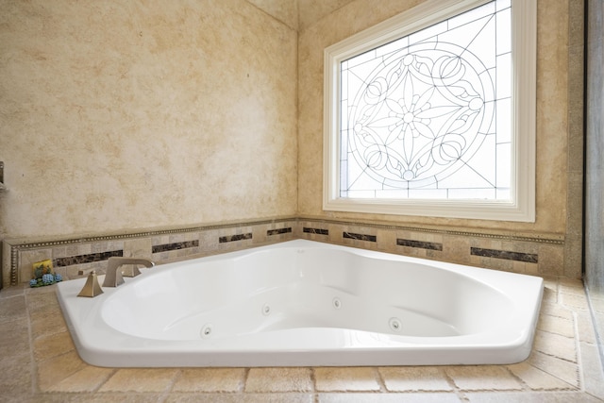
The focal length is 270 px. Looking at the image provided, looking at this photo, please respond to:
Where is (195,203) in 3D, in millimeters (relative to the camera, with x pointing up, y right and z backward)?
(-13, -705, -1812)

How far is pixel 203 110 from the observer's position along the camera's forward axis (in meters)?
1.83

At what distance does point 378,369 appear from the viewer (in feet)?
2.17

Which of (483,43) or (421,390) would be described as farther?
(483,43)

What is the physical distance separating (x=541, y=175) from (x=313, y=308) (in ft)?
4.94

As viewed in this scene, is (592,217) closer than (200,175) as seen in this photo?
Yes

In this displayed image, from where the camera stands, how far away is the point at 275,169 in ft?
7.58

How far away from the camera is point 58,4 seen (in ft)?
4.27

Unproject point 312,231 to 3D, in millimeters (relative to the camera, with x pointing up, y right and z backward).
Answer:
(-262, 94, -2371)

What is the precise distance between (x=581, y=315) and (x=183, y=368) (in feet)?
4.15

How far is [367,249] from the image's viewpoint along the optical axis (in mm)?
1999

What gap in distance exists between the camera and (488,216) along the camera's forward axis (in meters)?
1.50

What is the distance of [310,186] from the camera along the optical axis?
2412 mm

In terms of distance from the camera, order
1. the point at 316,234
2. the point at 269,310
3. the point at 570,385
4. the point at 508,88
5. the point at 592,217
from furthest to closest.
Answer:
the point at 316,234 → the point at 269,310 → the point at 508,88 → the point at 592,217 → the point at 570,385

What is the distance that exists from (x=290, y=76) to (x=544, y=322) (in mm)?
2331

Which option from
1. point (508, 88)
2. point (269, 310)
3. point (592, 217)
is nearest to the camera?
point (592, 217)

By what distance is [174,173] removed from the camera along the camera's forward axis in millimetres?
1703

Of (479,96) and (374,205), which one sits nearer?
(479,96)

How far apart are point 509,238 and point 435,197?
45cm

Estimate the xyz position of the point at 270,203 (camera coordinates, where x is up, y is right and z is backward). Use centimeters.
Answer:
(-2, -26, -228)

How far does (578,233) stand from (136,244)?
2.25m

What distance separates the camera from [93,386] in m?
0.59

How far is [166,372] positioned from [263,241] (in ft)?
5.17
